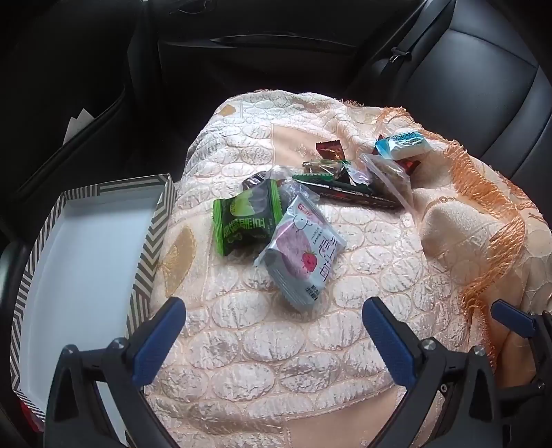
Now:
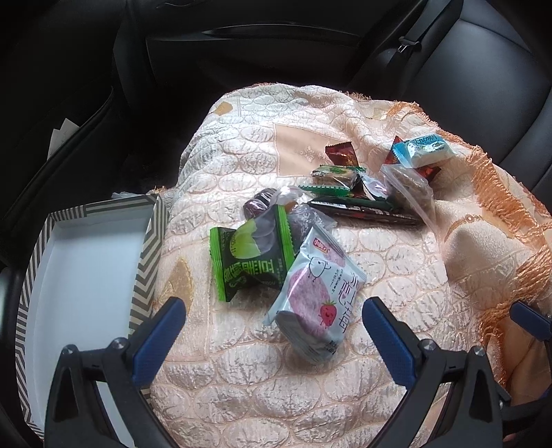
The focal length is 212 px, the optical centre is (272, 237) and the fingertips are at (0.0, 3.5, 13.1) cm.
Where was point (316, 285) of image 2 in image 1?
[299, 235]
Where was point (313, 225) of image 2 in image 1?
[299, 194]
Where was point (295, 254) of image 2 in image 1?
[283, 214]
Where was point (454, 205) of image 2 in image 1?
[430, 190]
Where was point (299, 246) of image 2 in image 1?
[286, 208]
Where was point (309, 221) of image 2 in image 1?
[295, 191]
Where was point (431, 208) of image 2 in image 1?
[408, 193]
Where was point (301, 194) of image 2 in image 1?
[290, 174]
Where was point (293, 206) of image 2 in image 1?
[283, 181]
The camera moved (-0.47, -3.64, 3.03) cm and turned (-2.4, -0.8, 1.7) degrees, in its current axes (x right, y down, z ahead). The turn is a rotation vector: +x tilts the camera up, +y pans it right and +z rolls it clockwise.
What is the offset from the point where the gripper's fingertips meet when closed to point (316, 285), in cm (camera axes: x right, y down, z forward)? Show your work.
Match in image 1: (299, 235)
Lens distortion: small
Corrected for the turn = (299, 235) rotated by (2.4, 0.8, -1.7) degrees = (302, 225)
Parallax in y = 225 - 285 = -60 px
Pixels from centre = 225 - 237 = -12 px
Depth = (focal length × move down - pixels from centre × move ahead) / parallax = (212 × (-3.64) - (-12) × 3.03) / (-60) = (-771.68 - (-36.36)) / (-60) = -735.32 / (-60) = 12.3 cm
Right of the camera = (x - centre x) × depth / focal length = (316 - 272) × 12.3 / 212 = 2.6 cm
Down from the camera = (y - centre y) × depth / focal length = (285 - 237) × 12.3 / 212 = 2.8 cm
From the fingertips = (right, down, depth) - fingertips = (2.6, 2.8, 12.3) - (0.0, 3.5, 13.1) = (2.6, -0.7, -0.8) cm
Between the fingers? maybe
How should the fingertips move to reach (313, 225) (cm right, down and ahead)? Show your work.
Match in image 1: (299, 194)
Lens distortion: small
Corrected for the turn = (299, 194) rotated by (2.4, 0.8, -1.7) degrees = (301, 184)
Parallax in y = 184 - 225 = -41 px
Pixels from centre = 184 - 237 = -53 px
Depth = (focal length × move down - pixels from centre × move ahead) / parallax = (212 × (-3.64) - (-53) × 3.03) / (-41) = (-771.68 - (-160.59)) / (-41) = -611.09 / (-41) = 14.9 cm
Right of the camera = (x - centre x) × depth / focal length = (313 - 272) × 14.9 / 212 = 2.9 cm
Down from the camera = (y - centre y) × depth / focal length = (225 - 237) × 14.9 / 212 = -0.8 cm
From the fingertips = (right, down, depth) - fingertips = (2.9, -0.8, 14.9) - (0.0, 3.5, 13.1) = (2.9, -4.3, 1.8) cm
Between the fingers? no
